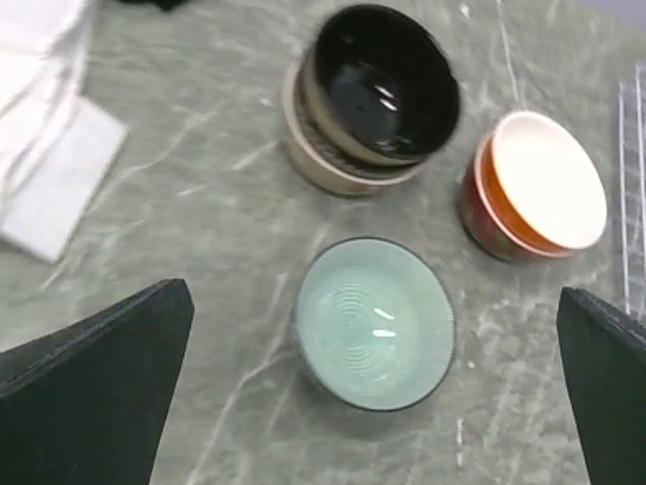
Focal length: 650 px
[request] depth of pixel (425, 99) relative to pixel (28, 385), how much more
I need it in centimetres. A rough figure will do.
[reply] around 36 centimeters
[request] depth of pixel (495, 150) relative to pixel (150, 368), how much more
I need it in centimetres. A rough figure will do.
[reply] around 33 centimeters
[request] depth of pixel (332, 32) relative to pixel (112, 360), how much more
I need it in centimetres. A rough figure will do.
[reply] around 30 centimeters
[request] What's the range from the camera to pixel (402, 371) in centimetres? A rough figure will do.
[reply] around 42 centimeters
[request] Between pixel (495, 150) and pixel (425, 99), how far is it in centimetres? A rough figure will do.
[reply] around 6 centimeters
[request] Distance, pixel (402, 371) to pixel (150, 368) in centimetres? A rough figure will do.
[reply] around 31 centimeters
